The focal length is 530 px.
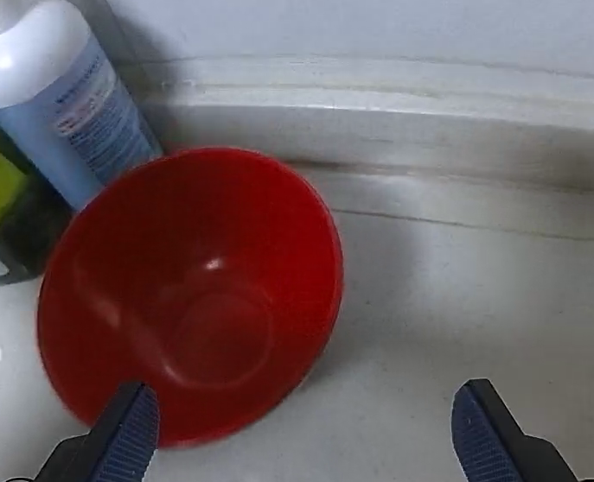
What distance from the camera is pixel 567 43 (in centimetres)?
17.9

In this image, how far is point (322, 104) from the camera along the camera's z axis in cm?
23.4

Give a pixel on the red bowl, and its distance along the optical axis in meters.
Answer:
(202, 288), 0.226 meters

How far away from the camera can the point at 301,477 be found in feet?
0.62

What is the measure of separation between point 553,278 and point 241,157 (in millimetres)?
140

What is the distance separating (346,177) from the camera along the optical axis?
10.22 inches

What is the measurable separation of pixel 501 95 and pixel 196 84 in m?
0.14

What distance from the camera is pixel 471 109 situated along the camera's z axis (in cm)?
21.4

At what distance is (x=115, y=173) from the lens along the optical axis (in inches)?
9.12

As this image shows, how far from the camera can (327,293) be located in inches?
6.55

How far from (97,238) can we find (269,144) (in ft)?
0.33

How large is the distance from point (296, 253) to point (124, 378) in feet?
0.27

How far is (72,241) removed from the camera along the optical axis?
19.8cm

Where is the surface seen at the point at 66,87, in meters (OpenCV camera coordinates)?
(-0.091, -0.060, 0.189)

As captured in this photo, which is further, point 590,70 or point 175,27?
point 175,27

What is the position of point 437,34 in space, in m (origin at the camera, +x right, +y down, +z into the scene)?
(0.056, -0.083, 0.196)

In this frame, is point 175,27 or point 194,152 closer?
point 194,152
